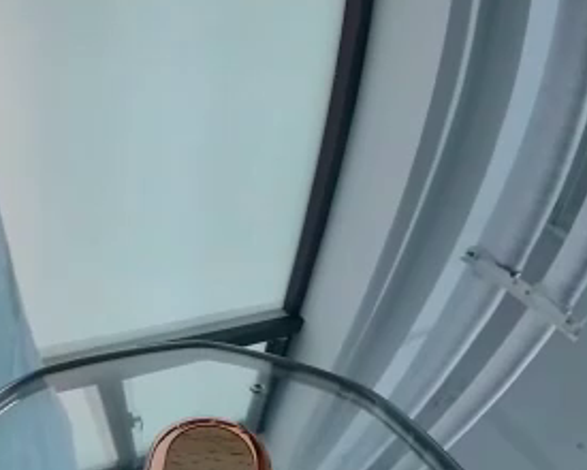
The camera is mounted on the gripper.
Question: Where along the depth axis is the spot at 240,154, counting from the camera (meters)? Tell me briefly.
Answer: The spot at 240,154 appears at a camera distance of 1.074 m.

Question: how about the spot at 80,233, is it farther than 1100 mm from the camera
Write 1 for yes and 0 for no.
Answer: 0

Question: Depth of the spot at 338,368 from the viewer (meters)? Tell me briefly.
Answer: Seen from the camera, the spot at 338,368 lies at a depth of 1.389 m.

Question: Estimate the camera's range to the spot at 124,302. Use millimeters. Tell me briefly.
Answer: The spot at 124,302 lies at roughly 1013 mm from the camera.

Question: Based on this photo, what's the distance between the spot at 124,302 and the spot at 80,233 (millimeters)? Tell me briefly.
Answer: The straight-line distance between the spot at 124,302 and the spot at 80,233 is 311 mm.

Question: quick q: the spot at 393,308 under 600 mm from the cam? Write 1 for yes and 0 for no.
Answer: 0

